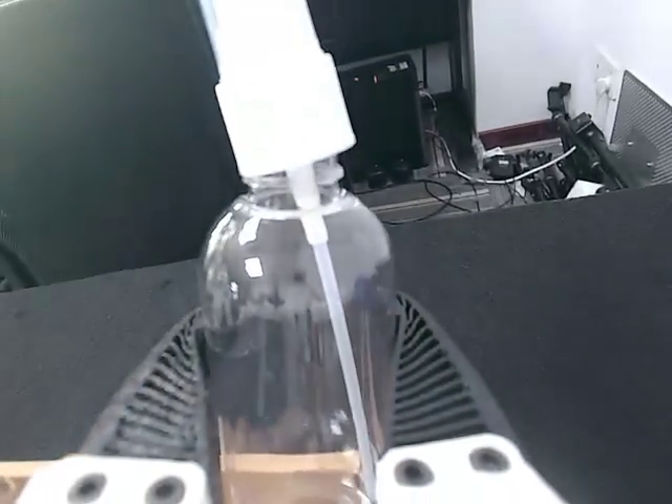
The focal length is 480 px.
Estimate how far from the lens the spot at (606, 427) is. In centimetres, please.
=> 21.5 cm
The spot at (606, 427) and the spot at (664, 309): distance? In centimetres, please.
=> 8.2 cm
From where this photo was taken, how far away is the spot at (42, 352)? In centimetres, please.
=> 33.9 cm
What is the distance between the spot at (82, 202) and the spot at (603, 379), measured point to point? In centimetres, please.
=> 64.1 cm
